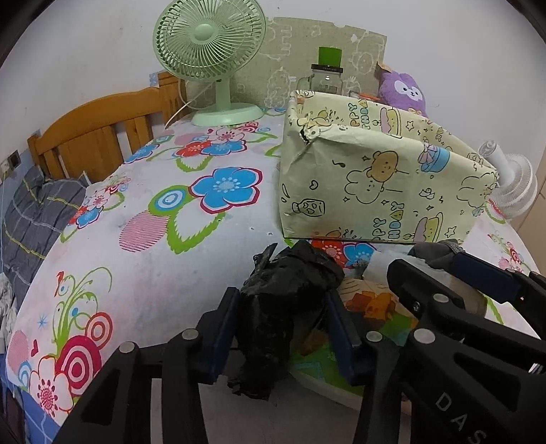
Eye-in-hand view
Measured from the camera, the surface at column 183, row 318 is 5.0 in away.
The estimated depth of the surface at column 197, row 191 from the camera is 9.3 in.
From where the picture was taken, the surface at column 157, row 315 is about 5.0 in away.
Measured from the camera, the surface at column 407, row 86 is 16.3 in away.
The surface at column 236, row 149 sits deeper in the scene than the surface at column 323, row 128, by 8.4 in.
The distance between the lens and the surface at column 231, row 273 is 6.2 in.
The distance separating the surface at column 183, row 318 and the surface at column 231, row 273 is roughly 1.9 in.
